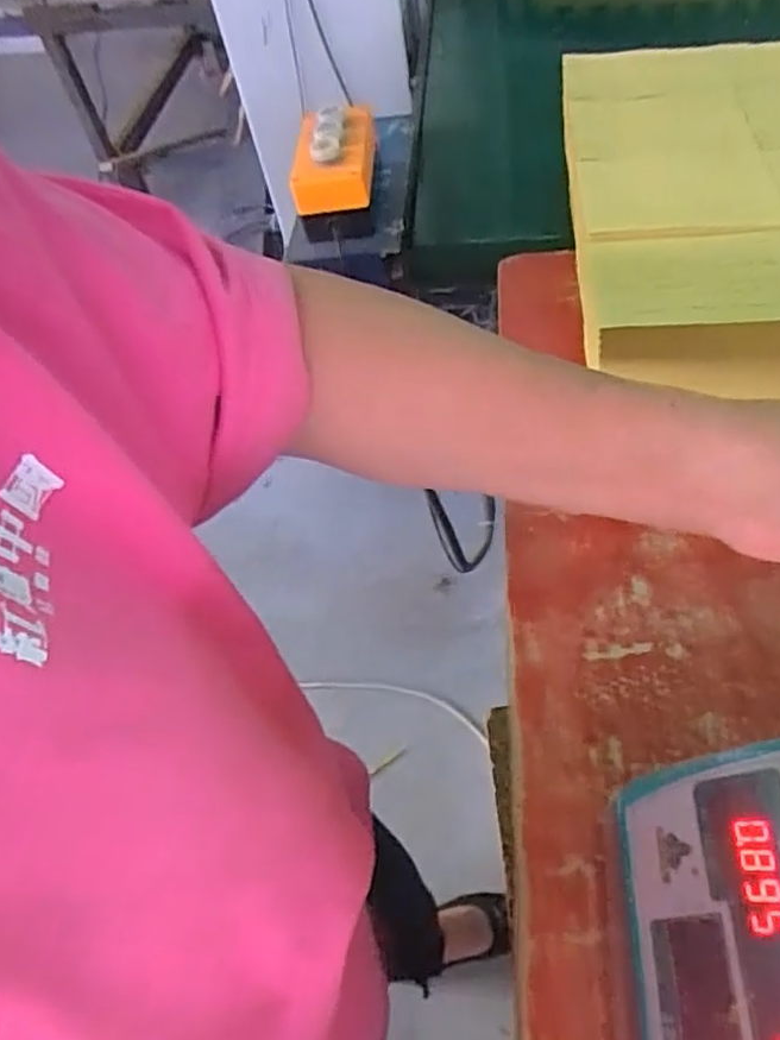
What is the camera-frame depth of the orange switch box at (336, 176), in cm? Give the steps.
Edge pixels: (347, 106), (347, 211)
Physical size parallel to the image plane ≈ 10.6 cm
Size in the image = 211 − 106 = 105 px
Focal length ≈ 760 px
Depth = focal length × physical size ÷ size in the image = 760 × 10.6 ÷ 105 = 76.7 cm
